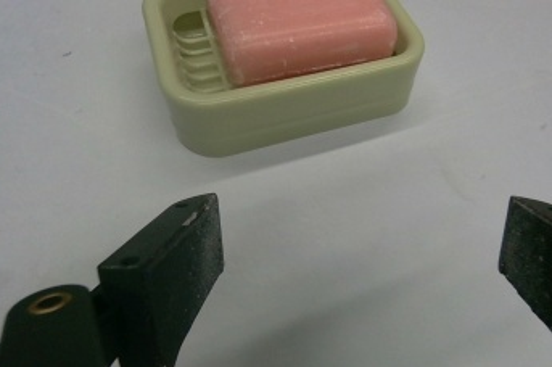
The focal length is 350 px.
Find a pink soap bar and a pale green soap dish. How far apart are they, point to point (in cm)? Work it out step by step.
Pink soap bar: pixel (287, 37), depth ~ 14.2 cm
Pale green soap dish: pixel (230, 119), depth ~ 14.5 cm
Gap across the image ~ 4.1 cm
Depth gap = 14.5 - 14.2 = 0.3 cm
Distance = sqrt(gap across the image**2 + depth gap**2) = sqrt(4.1**2 + 0.3**2) = 4.1 cm
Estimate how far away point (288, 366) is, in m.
0.126
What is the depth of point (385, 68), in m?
0.155
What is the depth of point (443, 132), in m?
0.183
